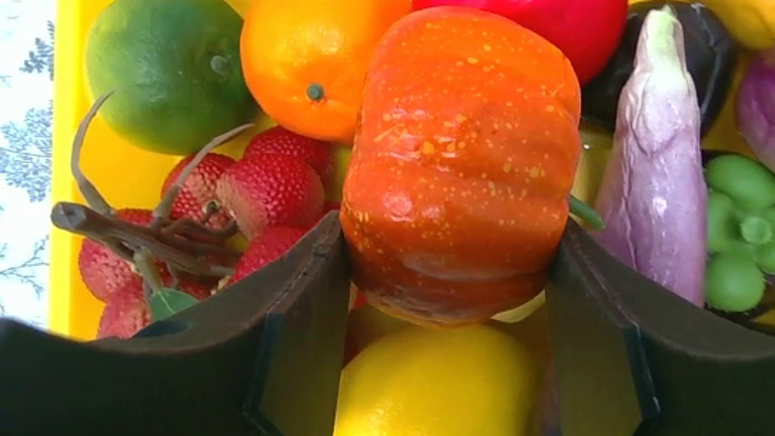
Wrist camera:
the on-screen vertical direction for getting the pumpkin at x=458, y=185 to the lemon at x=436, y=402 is down
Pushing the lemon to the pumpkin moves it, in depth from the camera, closer
